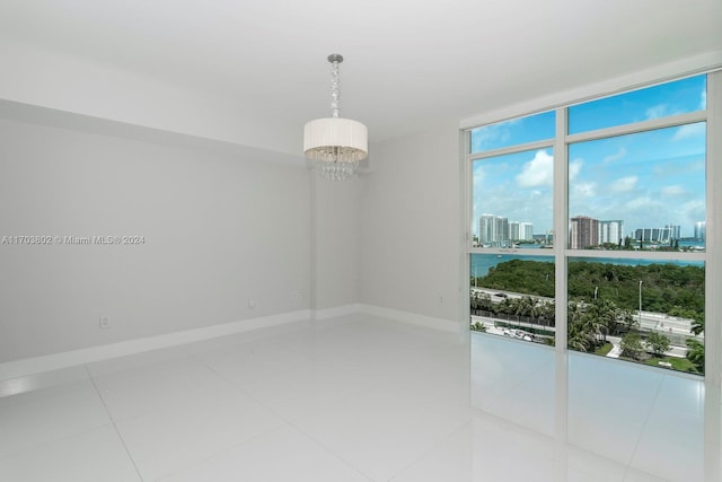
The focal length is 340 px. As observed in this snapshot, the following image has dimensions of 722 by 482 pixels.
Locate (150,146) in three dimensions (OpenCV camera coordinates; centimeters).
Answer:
(-243, -110, 395)

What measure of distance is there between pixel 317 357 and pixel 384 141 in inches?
136

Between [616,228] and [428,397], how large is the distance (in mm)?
2628

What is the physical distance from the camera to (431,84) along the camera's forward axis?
3500mm

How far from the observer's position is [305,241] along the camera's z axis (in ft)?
17.7

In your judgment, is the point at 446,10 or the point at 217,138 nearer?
the point at 446,10

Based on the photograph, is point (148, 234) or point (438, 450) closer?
point (438, 450)

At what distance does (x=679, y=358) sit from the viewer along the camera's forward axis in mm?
3199

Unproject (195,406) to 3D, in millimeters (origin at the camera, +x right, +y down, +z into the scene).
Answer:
(-1247, 1251, 2574)

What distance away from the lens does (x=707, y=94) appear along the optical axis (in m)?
3.00

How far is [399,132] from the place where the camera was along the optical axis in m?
5.04

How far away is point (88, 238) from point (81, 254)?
17cm

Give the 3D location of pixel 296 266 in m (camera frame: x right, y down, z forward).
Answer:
(-1.00, 0.40, 5.28)

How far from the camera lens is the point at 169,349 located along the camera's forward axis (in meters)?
3.92

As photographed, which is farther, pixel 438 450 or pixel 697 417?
pixel 697 417

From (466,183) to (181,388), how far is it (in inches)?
156

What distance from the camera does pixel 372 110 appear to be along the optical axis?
421 centimetres

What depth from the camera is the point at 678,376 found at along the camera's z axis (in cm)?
309

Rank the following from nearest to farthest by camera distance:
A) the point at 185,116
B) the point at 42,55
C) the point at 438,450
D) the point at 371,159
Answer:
the point at 438,450
the point at 42,55
the point at 185,116
the point at 371,159

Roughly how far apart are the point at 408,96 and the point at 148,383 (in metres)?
3.83

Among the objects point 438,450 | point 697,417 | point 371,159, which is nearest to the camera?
point 438,450

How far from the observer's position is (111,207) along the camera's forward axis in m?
3.69

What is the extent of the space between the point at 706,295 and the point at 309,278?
179 inches
